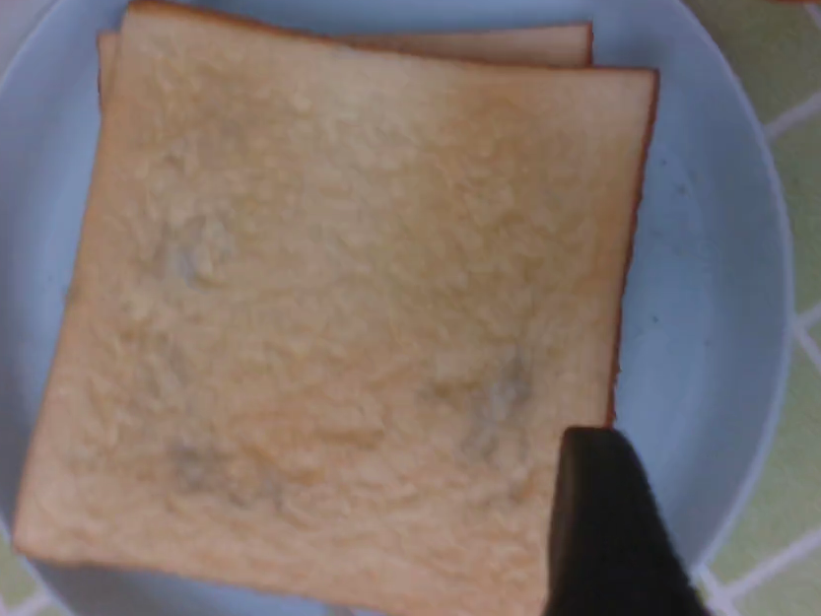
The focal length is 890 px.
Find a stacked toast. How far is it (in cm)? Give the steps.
Pixel: (347, 301)
Edges: (77, 256), (617, 340)
Apparent span = √((617 - 77)² + (340 - 256)²) = 546 px
True span ≈ 11.5 cm
Depth = focal length × true span / apparent span = 890 × 11.5 / 546 = 18.7 cm
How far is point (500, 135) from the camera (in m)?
0.19
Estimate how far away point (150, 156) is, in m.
0.19
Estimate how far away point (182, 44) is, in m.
0.20
